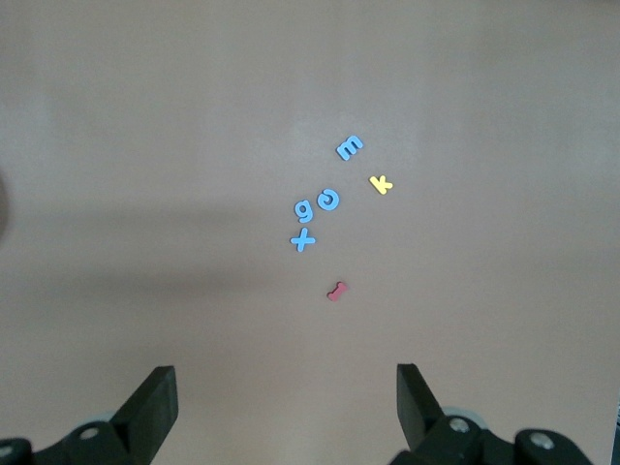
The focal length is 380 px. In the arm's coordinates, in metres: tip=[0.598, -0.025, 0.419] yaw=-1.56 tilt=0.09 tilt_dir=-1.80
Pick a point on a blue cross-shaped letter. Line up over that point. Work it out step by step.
Blue cross-shaped letter: pixel (302, 239)
Going straight down, the gripper lands at: (277, 235)
Offset right in the image ≈ 0.038 m
Offset up in the image ≈ -0.007 m
Image right, in the arm's axes = (cos(yaw), sin(yaw)) = (cos(-1.56), sin(-1.56)) = (0.011, -1.000)
Image up, in the arm's axes = (-sin(yaw), cos(yaw)) = (1.000, 0.011)
Move = offset right × image right + offset up × image up = 0.038 × (0.011, -1.000) + (-0.007) × (1.000, 0.011) = (-0.007, -0.038) m
Target = tip + move = (0.598, -0.025) + (-0.007, -0.038) = (0.591, -0.063) m
Length of the move = √((-0.007)² + (-0.038)²) = 0.039 m
Lined up before the move (within 0.02 m)? 0.039 ≥ 0.02, so no
